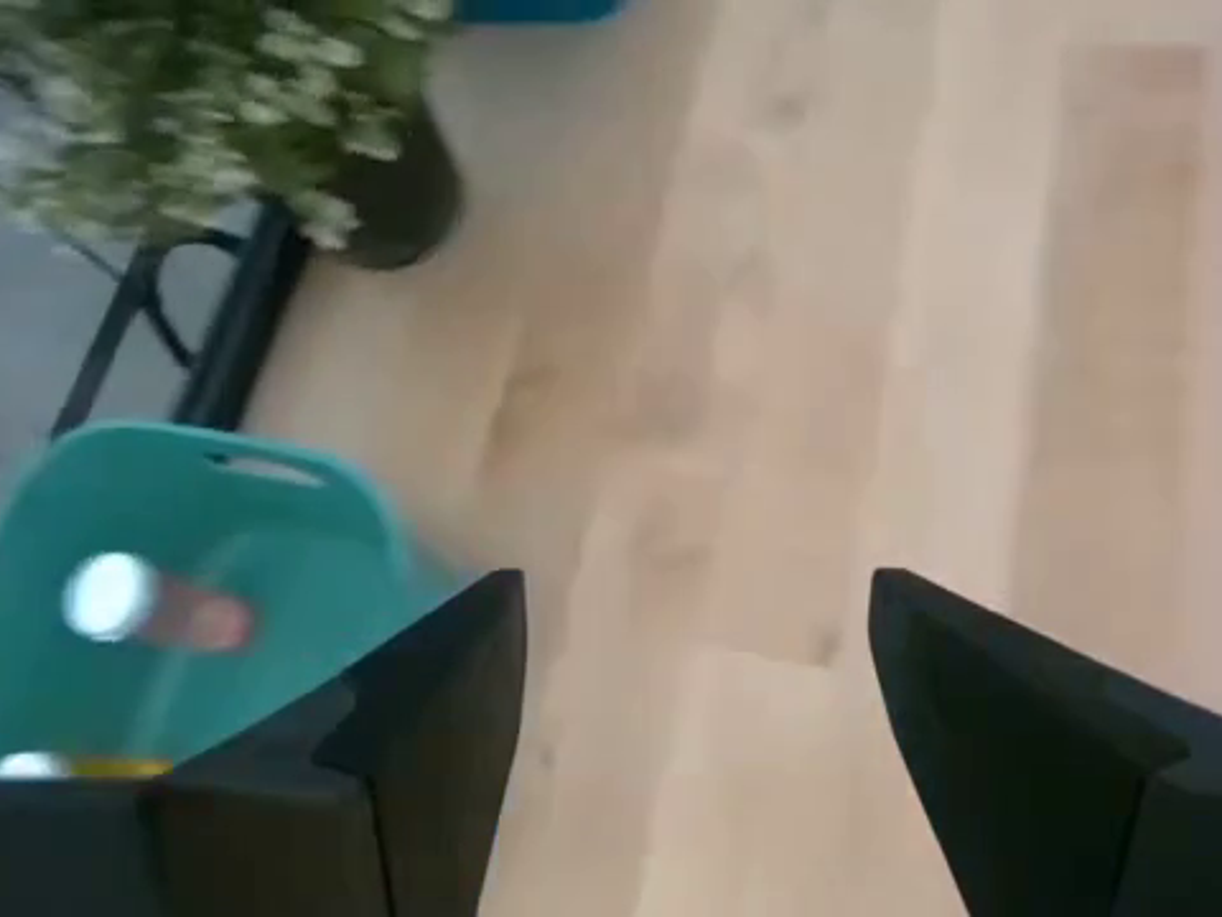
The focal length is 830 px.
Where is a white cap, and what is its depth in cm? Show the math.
Location: (108, 599)
Edge pixels: (110, 554), (110, 640)
Apparent size = 640 - 554 = 86 px
Actual size ~ 2.7 cm
Distance = focal length * actual size / apparent size = 830 * 2.7 / 86 = 26.1 cm
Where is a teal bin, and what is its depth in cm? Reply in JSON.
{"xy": [255, 518], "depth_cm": 31.0}
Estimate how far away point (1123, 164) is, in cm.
29.3
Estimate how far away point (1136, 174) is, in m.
0.290
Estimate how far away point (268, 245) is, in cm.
35.2
